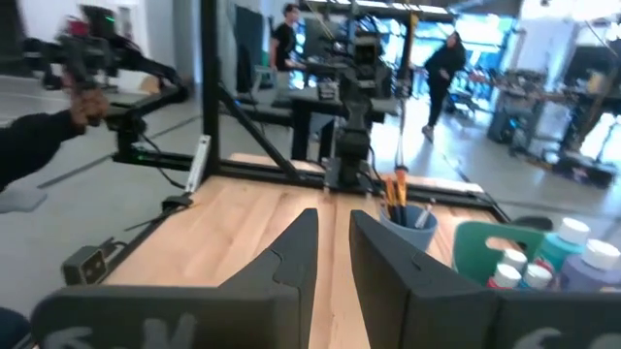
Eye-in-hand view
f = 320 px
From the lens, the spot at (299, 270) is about 6.5 cm away.
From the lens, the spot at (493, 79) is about 480.7 cm away.
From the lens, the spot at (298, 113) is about 130.7 cm away.
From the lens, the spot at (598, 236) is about 243.8 cm away.
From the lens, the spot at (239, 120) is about 77.0 cm away.
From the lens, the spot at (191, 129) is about 392.6 cm away.
